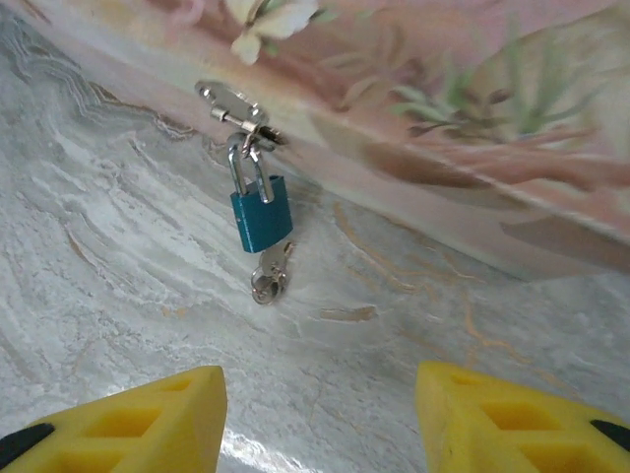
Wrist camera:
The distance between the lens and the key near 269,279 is 6.8in.
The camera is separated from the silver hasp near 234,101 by 4.1in.
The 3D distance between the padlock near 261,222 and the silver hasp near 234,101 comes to 2.2in.
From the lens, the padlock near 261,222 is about 5.9in away.
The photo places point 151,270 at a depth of 7.2in.
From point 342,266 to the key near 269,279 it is 1.3in.
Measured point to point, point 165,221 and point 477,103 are 5.8in apart.
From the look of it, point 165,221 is 7.3in from the camera.
